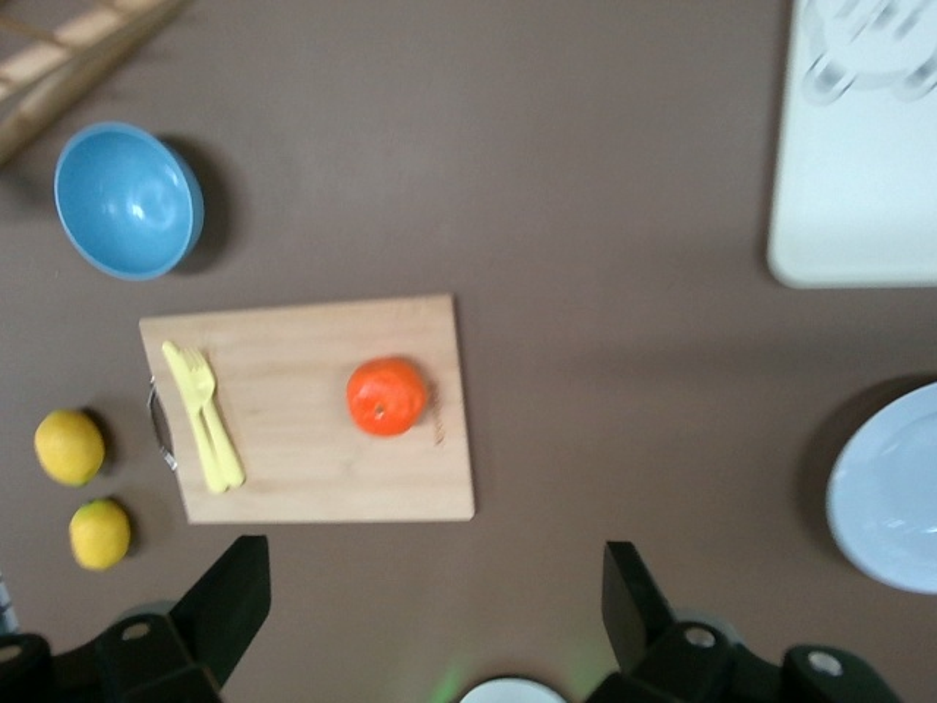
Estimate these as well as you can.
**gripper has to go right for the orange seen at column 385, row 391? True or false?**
false

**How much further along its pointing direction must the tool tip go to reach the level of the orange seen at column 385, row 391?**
35.5 centimetres

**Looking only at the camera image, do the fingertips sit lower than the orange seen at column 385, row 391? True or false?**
true

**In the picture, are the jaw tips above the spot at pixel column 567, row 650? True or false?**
true

